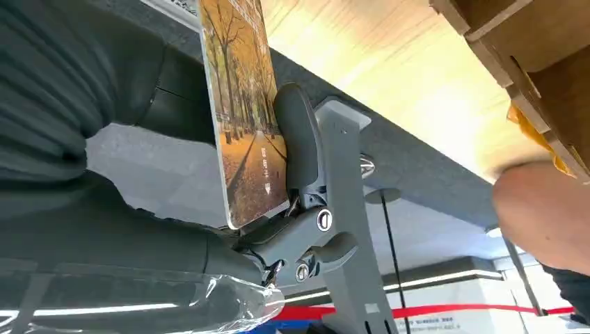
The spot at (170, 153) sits 69 inches from the camera.
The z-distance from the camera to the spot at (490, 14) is 4 inches.
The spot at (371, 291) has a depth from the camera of 42 inches.
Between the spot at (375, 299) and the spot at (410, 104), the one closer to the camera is the spot at (410, 104).
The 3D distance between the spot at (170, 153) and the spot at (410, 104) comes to 67 inches.
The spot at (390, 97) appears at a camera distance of 10 inches.
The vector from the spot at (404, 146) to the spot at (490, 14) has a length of 70 inches.
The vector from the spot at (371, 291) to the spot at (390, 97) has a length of 38 inches.
